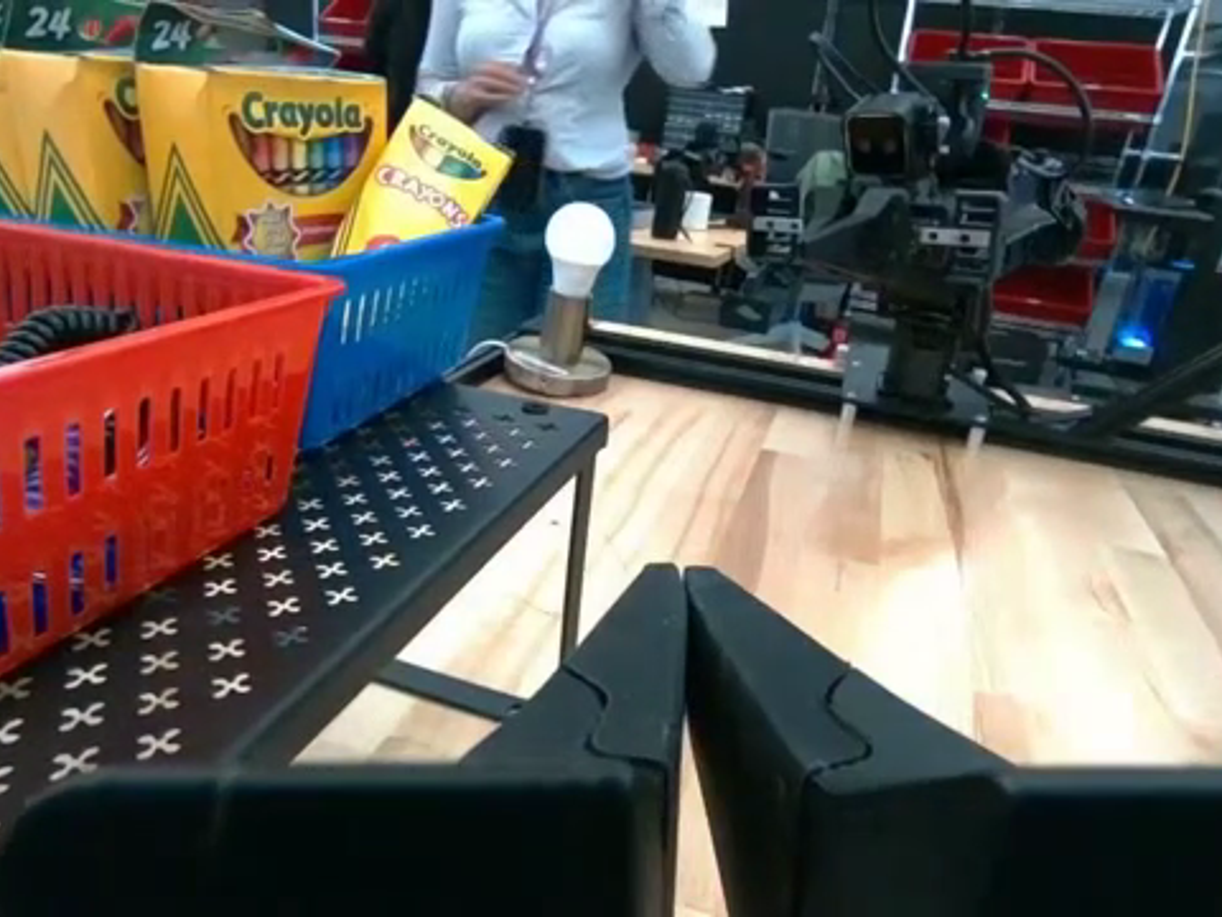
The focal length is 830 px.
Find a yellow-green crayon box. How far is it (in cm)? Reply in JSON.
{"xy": [266, 136], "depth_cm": 23.0}
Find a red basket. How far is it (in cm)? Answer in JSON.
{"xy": [120, 441], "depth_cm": 13.9}
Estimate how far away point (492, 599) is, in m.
0.418
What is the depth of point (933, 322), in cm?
69.0
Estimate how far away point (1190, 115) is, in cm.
382.0
